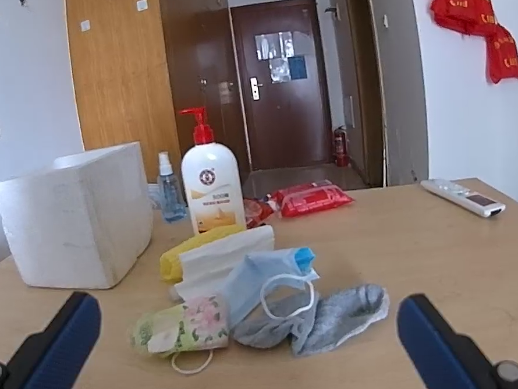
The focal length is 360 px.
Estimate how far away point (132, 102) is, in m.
1.792
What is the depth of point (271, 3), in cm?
379.4
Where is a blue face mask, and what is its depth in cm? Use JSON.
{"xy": [265, 270], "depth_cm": 36.0}
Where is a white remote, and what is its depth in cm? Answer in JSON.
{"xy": [468, 199], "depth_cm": 48.1}
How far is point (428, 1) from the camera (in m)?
1.372
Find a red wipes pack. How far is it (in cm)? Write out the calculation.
Pixel: (310, 197)
Opposite edges: (277, 205), (343, 191)
Apparent span = √((343 − 277)² + (205 − 191)²) = 67 px
Real span ≈ 11.6 cm
Depth = focal length × real span ÷ apparent span = 360 × 11.6 ÷ 67 = 62.3 cm
